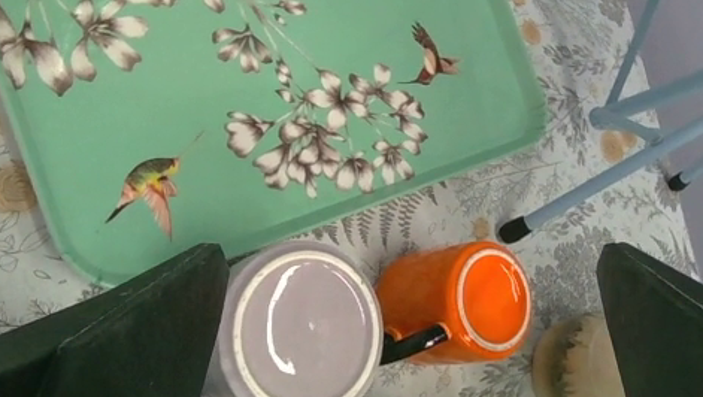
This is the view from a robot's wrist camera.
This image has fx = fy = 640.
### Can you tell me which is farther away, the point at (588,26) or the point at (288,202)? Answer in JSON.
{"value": "point at (588,26)"}

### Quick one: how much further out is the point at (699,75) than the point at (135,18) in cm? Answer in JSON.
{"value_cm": 10.2}

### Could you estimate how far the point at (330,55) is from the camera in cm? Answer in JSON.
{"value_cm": 50.8}

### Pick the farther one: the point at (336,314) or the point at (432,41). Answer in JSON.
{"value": "point at (432,41)"}

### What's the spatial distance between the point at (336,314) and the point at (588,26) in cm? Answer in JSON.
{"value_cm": 51.8}

